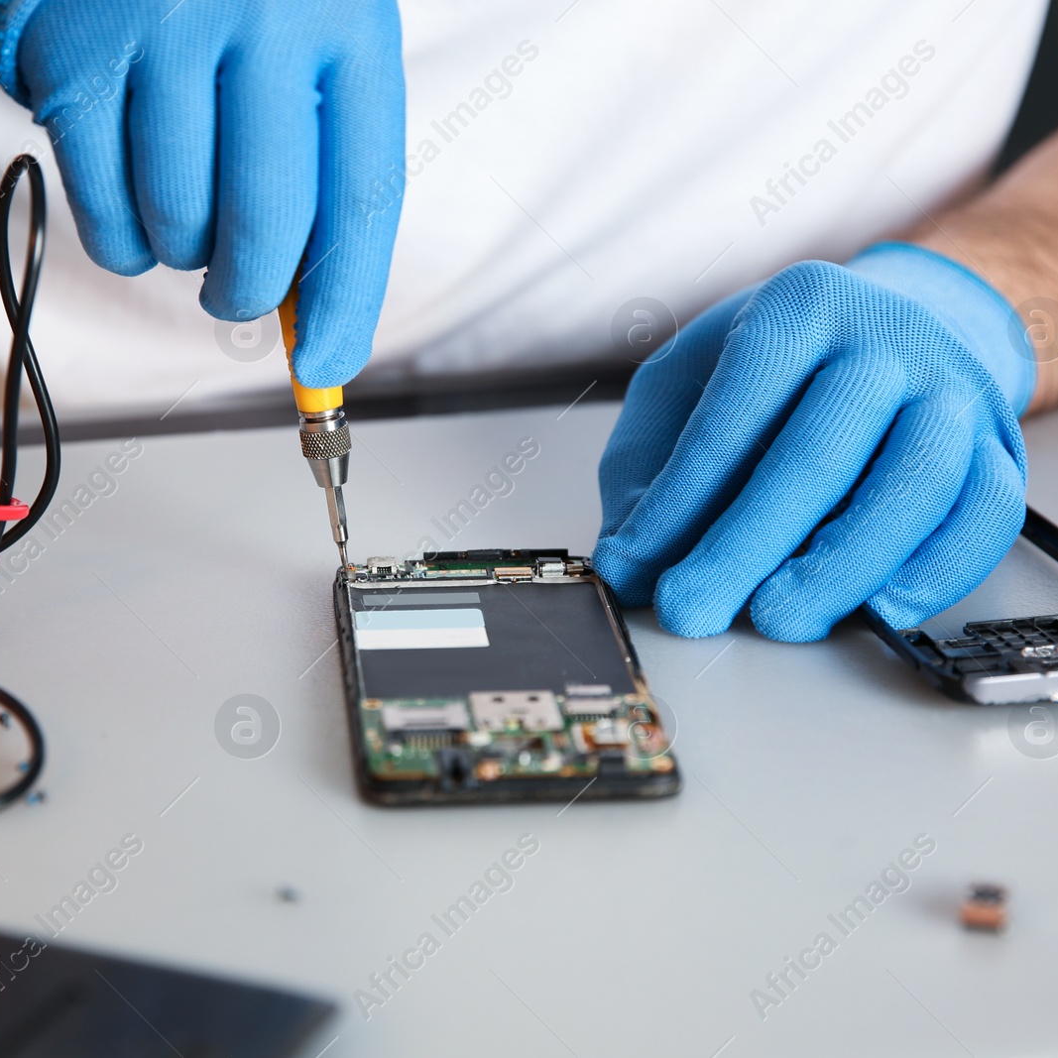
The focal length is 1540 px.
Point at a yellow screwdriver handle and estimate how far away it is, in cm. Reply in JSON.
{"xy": [297, 388], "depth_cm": 38.2}
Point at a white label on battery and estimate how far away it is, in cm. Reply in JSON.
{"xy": [419, 629], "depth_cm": 35.5}
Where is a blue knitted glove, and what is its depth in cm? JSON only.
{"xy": [821, 449], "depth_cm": 36.7}
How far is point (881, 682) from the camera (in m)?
0.35
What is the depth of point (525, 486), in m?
0.45
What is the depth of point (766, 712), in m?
0.34
